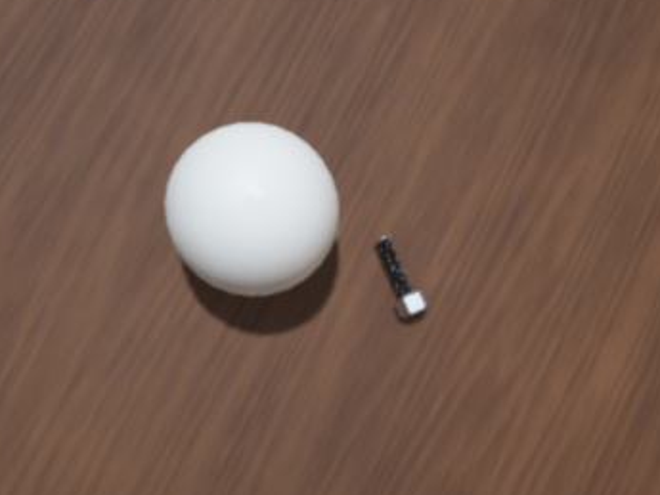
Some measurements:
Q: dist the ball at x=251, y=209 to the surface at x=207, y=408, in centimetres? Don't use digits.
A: Six centimetres
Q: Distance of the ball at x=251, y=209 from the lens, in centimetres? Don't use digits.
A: Eighteen centimetres
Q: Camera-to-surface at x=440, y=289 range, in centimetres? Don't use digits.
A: Twenty-three centimetres
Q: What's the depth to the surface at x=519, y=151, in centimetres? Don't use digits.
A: Twenty-four centimetres
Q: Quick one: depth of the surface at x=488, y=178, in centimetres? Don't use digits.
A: Twenty-four centimetres
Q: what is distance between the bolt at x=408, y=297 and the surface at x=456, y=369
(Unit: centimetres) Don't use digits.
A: Three centimetres
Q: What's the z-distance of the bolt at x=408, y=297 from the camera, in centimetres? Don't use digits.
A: Twenty-two centimetres
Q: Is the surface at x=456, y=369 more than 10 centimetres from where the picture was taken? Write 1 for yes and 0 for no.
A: 1
